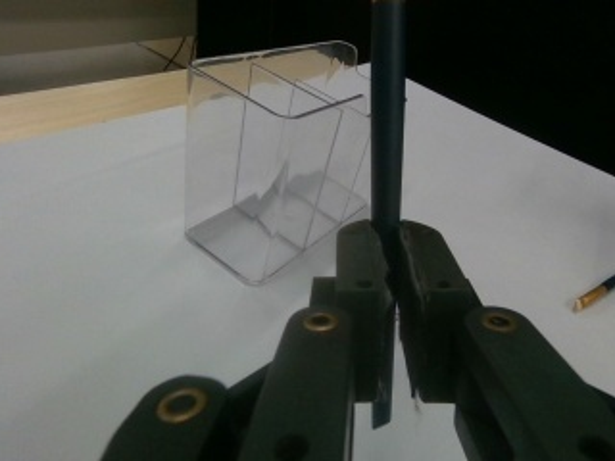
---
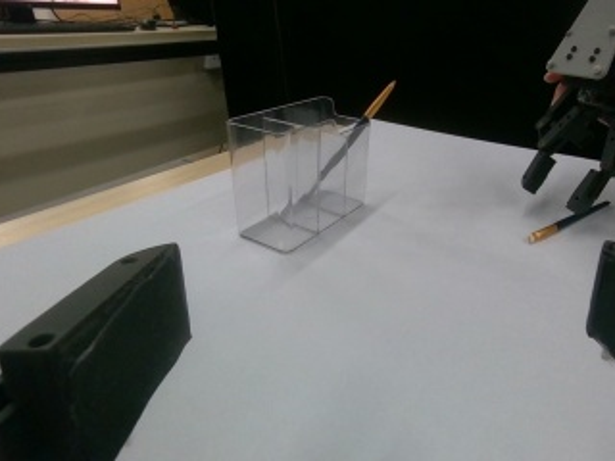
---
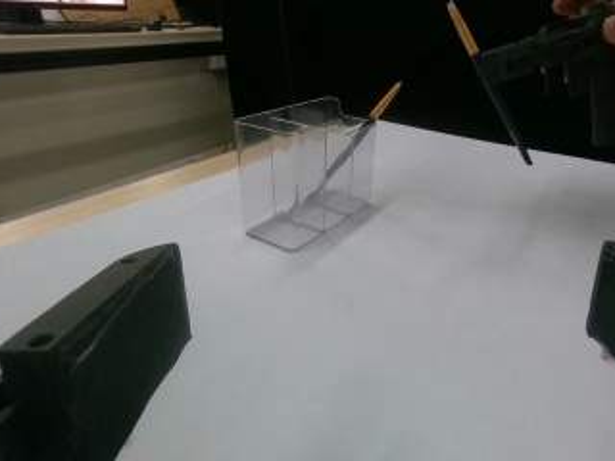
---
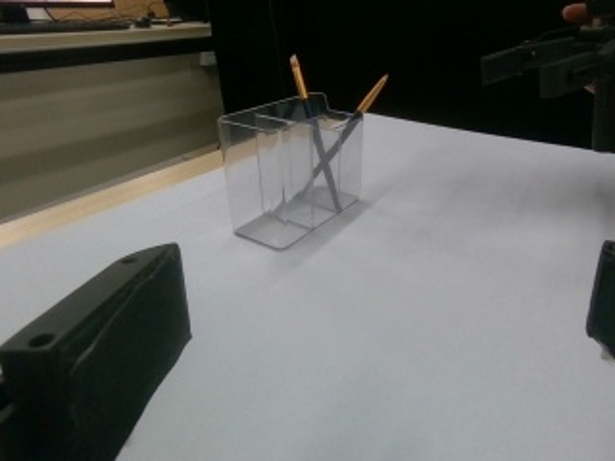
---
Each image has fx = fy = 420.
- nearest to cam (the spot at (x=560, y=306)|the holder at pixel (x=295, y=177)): the spot at (x=560, y=306)
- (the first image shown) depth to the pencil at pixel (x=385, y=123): 3.4 inches
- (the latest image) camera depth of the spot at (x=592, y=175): 18.3 inches
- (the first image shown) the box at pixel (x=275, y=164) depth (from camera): 7.4 inches
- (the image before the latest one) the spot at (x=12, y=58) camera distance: 37.5 inches
